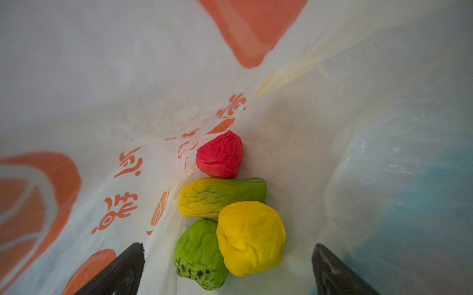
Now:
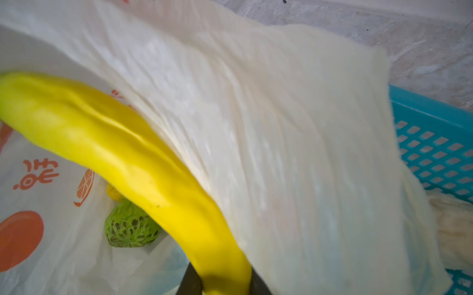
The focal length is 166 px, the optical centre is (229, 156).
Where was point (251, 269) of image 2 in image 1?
moved
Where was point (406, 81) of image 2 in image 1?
out of view
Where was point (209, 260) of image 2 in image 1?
moved
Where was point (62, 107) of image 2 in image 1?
moved
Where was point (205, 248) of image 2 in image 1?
moved
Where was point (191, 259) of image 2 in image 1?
moved
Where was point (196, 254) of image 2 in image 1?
moved
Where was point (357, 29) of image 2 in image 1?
out of view
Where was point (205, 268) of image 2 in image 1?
moved
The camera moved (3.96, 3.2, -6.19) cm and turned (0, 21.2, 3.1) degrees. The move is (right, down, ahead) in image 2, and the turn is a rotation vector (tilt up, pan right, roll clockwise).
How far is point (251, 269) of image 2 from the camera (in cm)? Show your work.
Match in image 1: it moved, so can't triangulate
Depth ≈ 7.4 cm
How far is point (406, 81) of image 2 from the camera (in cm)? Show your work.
Match in image 1: out of view, so can't triangulate
Depth ≈ 25.4 cm
